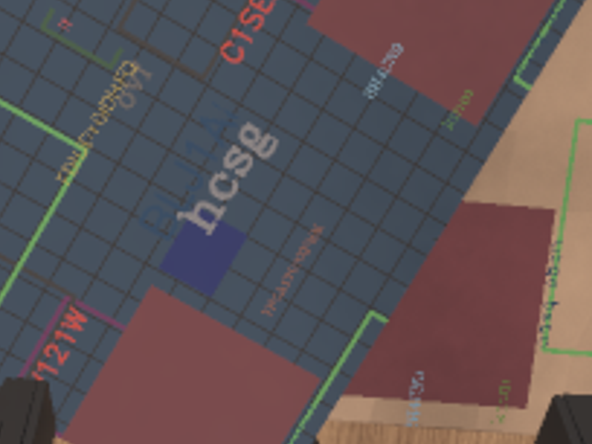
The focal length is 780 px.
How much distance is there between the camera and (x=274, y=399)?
0.399m

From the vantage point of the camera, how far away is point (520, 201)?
1.307ft

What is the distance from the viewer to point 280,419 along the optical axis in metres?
0.402

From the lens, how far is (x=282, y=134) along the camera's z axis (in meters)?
0.371
